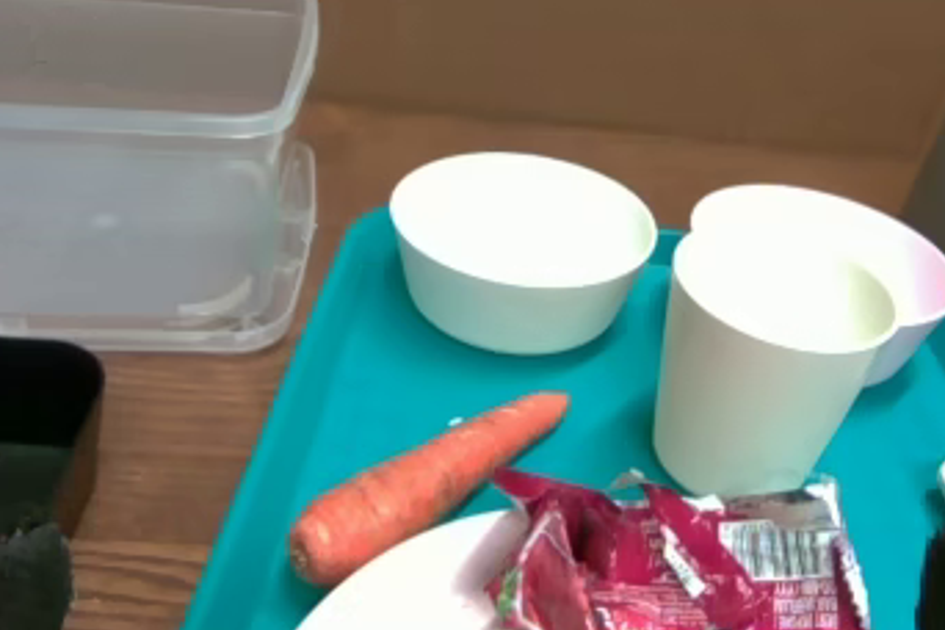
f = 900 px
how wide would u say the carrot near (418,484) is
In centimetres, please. 2.2
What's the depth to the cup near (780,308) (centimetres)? 33.7
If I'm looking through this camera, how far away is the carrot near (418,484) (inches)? 11.3
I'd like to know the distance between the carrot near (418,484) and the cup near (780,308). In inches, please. 5.9
